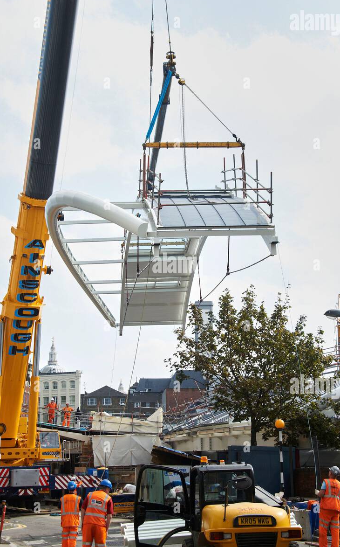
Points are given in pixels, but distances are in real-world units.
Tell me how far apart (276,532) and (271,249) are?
8.68 metres

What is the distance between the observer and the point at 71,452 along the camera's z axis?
128 ft

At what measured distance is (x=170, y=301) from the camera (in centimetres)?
2200

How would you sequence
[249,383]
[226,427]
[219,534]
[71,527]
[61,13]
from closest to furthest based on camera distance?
[219,534] < [71,527] < [61,13] < [249,383] < [226,427]

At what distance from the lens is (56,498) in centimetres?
2734

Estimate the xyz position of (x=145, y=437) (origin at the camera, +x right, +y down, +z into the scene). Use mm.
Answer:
(-1362, 9105, 36586)

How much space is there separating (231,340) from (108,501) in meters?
17.8

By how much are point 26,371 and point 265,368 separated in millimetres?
10620

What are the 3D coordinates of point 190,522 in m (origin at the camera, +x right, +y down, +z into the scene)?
(0.26, 3.24, 8.53)

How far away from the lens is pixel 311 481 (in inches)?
1017

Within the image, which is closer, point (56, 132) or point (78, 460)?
point (56, 132)

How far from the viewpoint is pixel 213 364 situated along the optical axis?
88.9 feet

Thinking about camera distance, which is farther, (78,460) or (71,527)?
(78,460)

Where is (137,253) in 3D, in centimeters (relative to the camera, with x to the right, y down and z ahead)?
(-87, -53, 1757)

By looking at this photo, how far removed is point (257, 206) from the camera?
16.5 m

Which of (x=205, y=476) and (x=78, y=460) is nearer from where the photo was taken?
(x=205, y=476)

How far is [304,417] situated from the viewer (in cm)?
2682

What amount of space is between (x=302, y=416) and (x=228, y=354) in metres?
3.93

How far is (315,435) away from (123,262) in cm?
1371

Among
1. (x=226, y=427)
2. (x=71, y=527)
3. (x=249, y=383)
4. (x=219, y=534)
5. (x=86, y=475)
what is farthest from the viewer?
(x=226, y=427)

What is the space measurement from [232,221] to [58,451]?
11136 mm

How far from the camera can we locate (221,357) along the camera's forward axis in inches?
1071

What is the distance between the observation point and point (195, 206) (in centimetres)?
1670
